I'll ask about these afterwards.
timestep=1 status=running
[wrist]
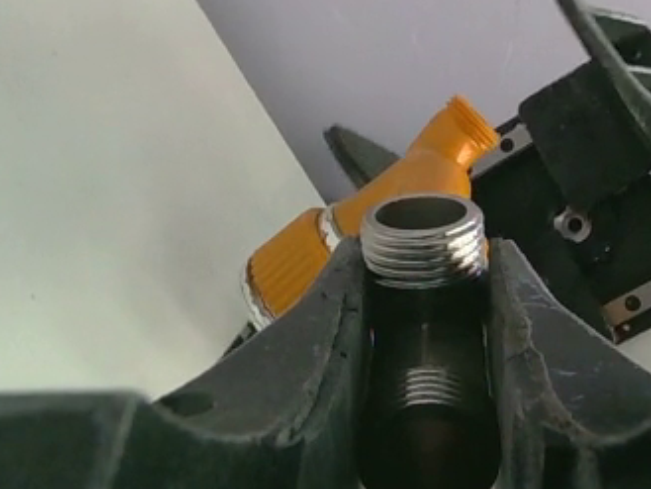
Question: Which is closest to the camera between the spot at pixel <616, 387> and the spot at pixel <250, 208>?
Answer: Should be the spot at pixel <616, 387>.

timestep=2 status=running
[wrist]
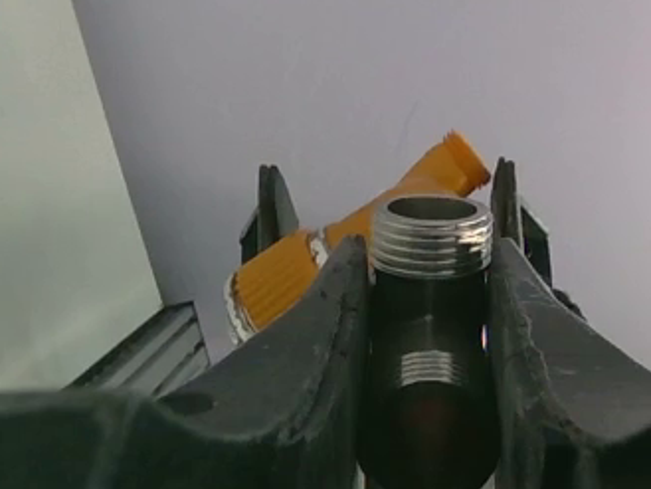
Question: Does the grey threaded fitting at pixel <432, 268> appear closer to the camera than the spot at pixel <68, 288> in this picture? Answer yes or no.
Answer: yes

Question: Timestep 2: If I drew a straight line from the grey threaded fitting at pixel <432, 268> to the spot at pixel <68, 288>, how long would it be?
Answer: They're about 59.8cm apart.

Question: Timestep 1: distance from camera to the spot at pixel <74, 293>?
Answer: It's about 51.5cm away.

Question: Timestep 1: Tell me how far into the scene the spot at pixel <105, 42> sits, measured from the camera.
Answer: It's roughly 64.1cm from the lens.

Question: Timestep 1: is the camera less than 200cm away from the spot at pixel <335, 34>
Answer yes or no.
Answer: yes

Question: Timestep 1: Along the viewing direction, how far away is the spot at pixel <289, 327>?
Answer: That's 10.2cm.

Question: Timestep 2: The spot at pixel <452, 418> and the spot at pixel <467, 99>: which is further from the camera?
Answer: The spot at pixel <467, 99> is more distant.

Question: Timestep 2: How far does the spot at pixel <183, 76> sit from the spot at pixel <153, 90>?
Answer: The distance is about 3.6cm.

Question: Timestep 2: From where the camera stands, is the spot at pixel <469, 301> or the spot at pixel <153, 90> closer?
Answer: Looks like the spot at pixel <469, 301>.

